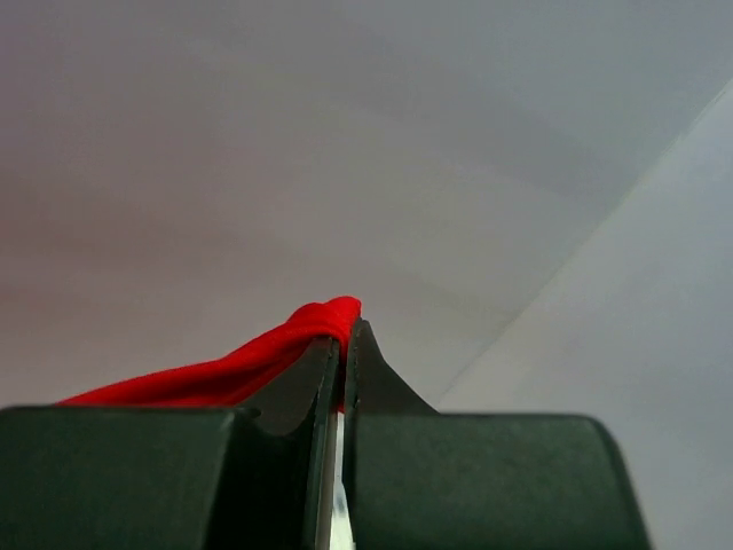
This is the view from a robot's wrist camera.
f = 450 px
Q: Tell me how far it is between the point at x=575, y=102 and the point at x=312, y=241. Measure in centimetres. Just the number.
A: 25.9
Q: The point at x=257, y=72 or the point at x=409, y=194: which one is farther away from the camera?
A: point at x=409, y=194
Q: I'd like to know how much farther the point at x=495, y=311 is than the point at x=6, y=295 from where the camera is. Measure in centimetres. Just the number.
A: 18.6
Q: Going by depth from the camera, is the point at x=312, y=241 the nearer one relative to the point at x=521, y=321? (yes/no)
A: yes
